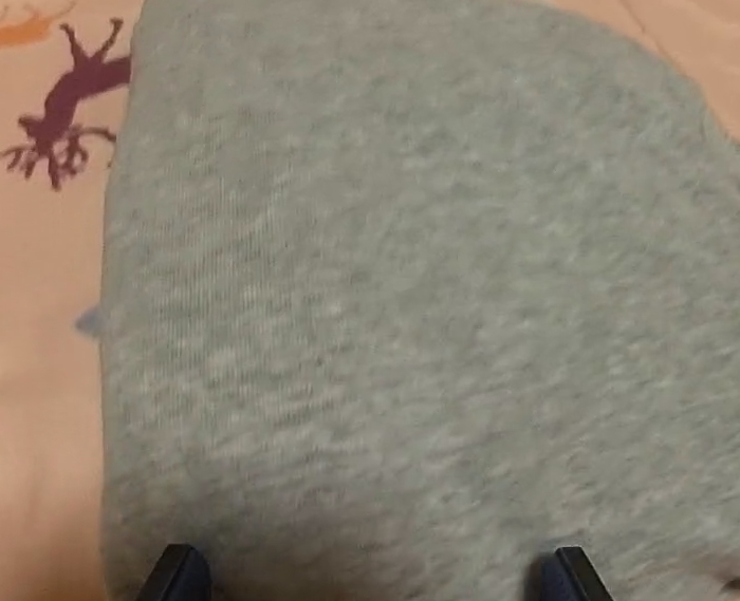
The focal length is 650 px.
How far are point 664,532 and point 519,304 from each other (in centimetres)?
5.8

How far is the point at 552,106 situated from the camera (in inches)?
7.15

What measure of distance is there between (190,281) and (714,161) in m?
0.17

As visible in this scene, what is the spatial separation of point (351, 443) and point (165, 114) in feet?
0.31

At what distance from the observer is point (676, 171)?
180 mm

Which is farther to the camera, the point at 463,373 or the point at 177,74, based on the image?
the point at 177,74

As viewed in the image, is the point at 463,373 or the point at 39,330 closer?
the point at 463,373

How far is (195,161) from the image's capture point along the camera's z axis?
0.14m

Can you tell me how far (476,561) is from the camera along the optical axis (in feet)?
0.34

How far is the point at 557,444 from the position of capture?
121 millimetres

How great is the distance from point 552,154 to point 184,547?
133 mm

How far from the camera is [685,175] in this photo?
180 millimetres

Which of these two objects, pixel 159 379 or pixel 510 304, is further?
pixel 510 304

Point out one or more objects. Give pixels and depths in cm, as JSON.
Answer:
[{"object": "grey garment", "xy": [429, 301], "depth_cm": 13.1}]

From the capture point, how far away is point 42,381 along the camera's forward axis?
155 mm

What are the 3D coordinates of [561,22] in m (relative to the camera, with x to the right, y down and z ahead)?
(0.068, -0.104, 0.217)

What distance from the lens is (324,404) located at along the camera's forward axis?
11.2 centimetres

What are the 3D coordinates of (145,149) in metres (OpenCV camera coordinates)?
(-0.052, -0.037, 0.145)
